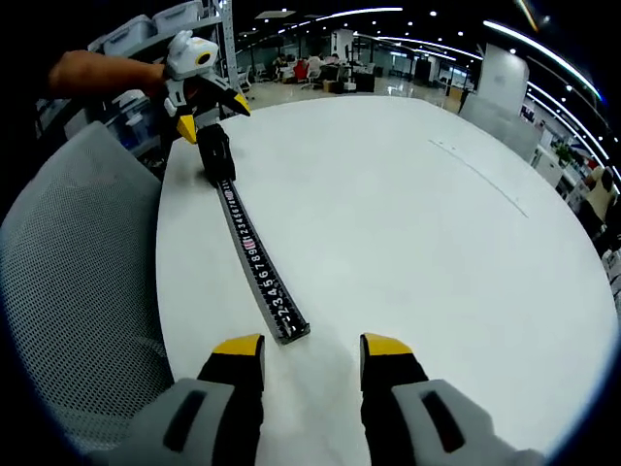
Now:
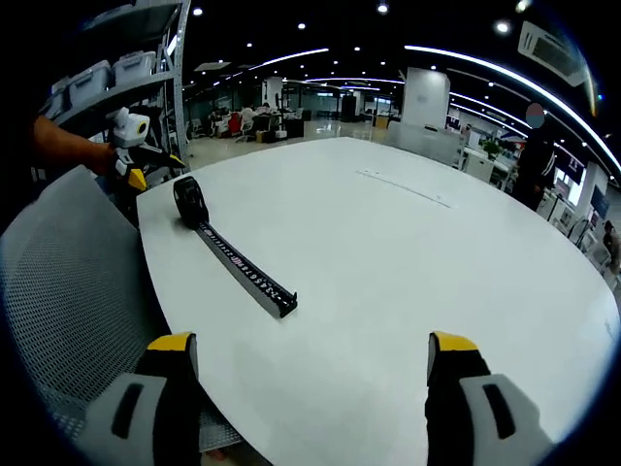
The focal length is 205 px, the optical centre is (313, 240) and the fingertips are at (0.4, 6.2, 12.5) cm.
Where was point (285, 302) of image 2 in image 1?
[293, 326]
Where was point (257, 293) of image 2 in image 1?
[262, 302]
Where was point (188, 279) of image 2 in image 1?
[192, 256]
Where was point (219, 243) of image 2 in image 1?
[237, 212]
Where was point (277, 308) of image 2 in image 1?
[281, 334]
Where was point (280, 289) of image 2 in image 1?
[292, 306]
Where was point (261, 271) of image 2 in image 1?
[274, 268]
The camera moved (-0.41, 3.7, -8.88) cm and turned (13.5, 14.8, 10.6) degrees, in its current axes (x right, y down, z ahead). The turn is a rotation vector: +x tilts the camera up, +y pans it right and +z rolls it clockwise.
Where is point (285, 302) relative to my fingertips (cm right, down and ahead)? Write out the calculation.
Match in image 1: (293, 326)
Lens distortion: small
With the camera's turn undone = (293, 326) rotated by (-13.5, -14.8, -10.6) degrees = (255, 406)
Shift in y = 406 - 302 = 104 px
Pixels from centre = 406 - 240 = 166 px
Depth = (focal length * move down - pixels from centre * move ahead) / shift = (205 * 3.7 - 166 * (-8.88)) / 104 = (758.5 - (-1474.08)) / 104 = 2232.58 / 104 = 21.5 cm
Right of the camera ≈ -3.1 cm
Down from the camera ≈ 6.7 cm
Offset = (right, down, depth) - fingertips = (-3.1, 6.7, 21.5) - (0.4, 6.2, 12.5) = (-3.5, 0.5, 9.0) cm
If I closed now, would that point be between the fingertips? no
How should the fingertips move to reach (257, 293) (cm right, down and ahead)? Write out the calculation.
Match in image 1: (262, 302)
Lens distortion: small
With the camera's turn undone = (262, 302) rotated by (-13.5, -14.8, -10.6) degrees = (211, 387)
Shift in y = 387 - 293 = 94 px
Pixels from centre = 387 - 240 = 147 px
Depth = (focal length * move down - pixels from centre * move ahead) / shift = (205 * 3.7 - 147 * (-8.88)) / 94 = (758.5 - (-1305.36)) / 94 = 2063.86 / 94 = 22.0 cm
Right of the camera ≈ -6.3 cm
Down from the camera ≈ 6.0 cm
Offset = (right, down, depth) - fingertips = (-6.3, 6.0, 22.0) - (0.4, 6.2, 12.5) = (-6.7, -0.2, 9.5) cm
If I closed now, would that point be between the fingertips? no
